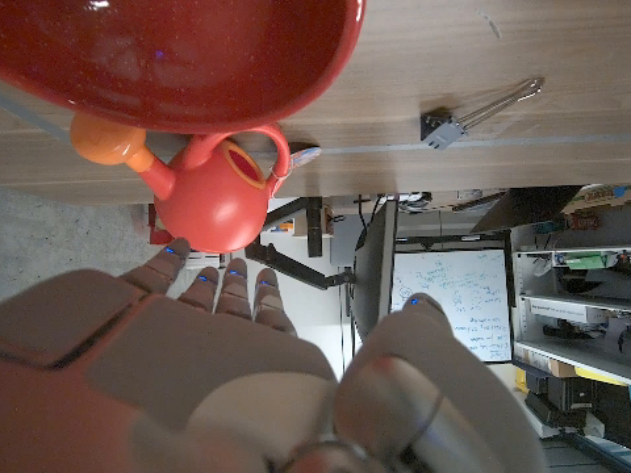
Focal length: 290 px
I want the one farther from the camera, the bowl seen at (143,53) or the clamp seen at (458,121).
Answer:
clamp
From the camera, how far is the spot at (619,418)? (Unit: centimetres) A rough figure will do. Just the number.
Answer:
190
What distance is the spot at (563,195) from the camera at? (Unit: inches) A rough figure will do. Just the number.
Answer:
30
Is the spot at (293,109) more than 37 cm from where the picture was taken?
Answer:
no
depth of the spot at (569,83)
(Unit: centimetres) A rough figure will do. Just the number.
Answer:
27
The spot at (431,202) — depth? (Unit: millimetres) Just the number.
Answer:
1126
